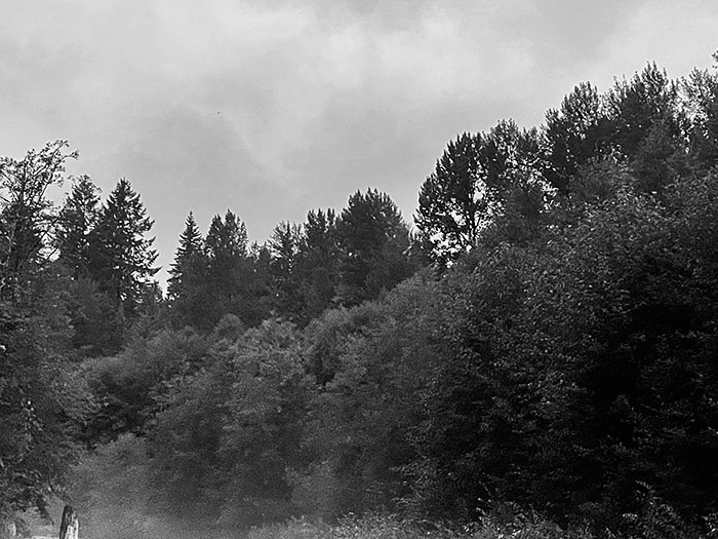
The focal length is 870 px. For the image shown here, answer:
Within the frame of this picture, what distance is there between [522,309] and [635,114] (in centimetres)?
2847

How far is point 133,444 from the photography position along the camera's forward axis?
52.2 metres

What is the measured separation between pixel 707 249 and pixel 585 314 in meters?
3.07

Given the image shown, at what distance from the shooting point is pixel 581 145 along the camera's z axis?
52222 millimetres

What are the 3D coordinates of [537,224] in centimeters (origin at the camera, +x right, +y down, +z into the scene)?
(973, -246, 4674)

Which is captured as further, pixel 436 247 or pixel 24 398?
pixel 436 247

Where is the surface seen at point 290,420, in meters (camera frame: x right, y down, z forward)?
(-3.14, 7.00, 40.69)

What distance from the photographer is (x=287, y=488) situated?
39.8 m

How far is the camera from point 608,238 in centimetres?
2089

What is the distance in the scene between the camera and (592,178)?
42.6 meters

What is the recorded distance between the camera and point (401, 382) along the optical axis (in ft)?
99.0

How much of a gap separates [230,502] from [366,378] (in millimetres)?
11503

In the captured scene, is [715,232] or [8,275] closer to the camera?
[715,232]

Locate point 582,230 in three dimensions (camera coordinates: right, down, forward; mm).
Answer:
(6054, -1064, 23306)

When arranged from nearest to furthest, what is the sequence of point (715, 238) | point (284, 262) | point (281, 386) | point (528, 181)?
point (715, 238) → point (281, 386) → point (528, 181) → point (284, 262)

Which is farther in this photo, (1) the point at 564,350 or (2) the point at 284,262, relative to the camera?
(2) the point at 284,262

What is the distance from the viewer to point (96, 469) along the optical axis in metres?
50.9

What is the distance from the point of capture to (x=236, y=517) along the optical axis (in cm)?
4114

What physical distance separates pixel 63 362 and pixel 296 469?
15.0m

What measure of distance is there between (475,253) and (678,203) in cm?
2373

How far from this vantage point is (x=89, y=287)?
60.6 m

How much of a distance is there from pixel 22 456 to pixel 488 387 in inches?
533

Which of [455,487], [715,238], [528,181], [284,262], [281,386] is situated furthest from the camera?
[284,262]
